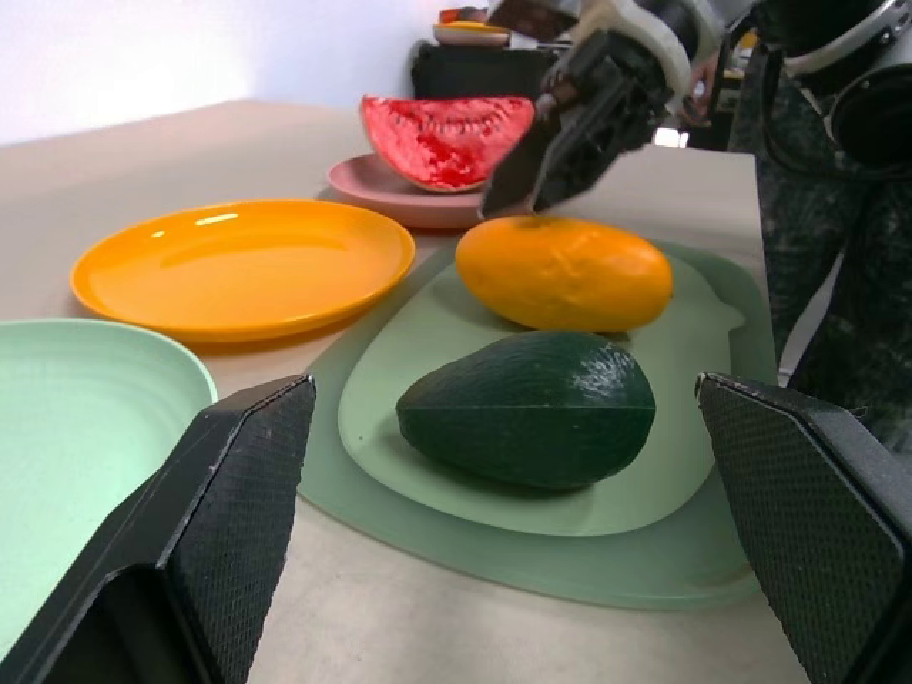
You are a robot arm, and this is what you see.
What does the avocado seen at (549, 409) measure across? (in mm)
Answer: Around 50 mm, I'd say.
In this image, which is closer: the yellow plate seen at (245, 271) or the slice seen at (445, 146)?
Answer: The yellow plate is in front.
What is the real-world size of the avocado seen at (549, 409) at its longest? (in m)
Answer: Estimated 0.086 m.
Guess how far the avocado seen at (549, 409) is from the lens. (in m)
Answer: The depth is 0.171 m.
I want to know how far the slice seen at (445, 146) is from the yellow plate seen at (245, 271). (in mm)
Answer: That's roughly 218 mm.
